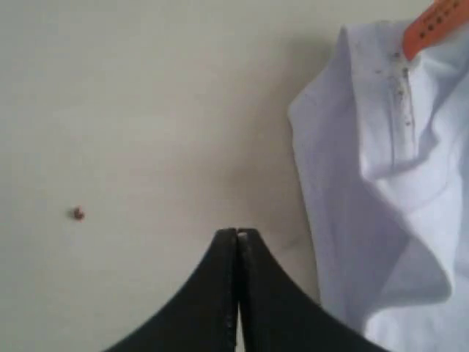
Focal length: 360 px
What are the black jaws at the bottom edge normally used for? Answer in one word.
Gripping
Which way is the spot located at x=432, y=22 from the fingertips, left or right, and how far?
0.12 meters to the right.
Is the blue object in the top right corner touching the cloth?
It's orange, not blue, and it appears to be touching the cloth.
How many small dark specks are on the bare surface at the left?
One
